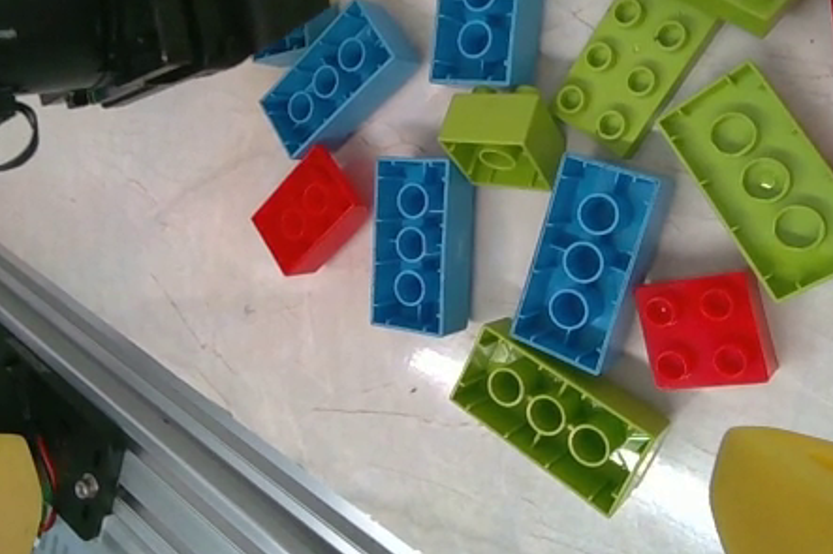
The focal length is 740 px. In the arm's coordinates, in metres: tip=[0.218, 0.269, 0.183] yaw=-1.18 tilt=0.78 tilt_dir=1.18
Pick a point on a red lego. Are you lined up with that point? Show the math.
Red lego: at (704, 325)
Going straight down, the gripper lands at: (671, 329)
Offset right in the image: about 0.009 m
Offset up in the image: about 0.002 m
Image right, in the arm's axes = (cos(yaw), sin(yaw)) = (cos(-1.18), sin(-1.18)) = (0.381, -0.925)
Image up, in the arm's axes = (-sin(yaw), cos(yaw)) = (0.925, 0.381)
Move = offset right * image right + offset up * image up = 0.009 * (0.381, -0.925) + 0.002 * (0.925, 0.381) = (0.005, -0.008) m
Target = tip + move = (0.218, 0.269) + (0.005, -0.008) = (0.223, 0.261) m
Length of the move = sqrt(0.005^2 + (-0.008)^2) = 0.009 m
Lined up (within 0.02 m)? 0.009 < 0.02, so yes
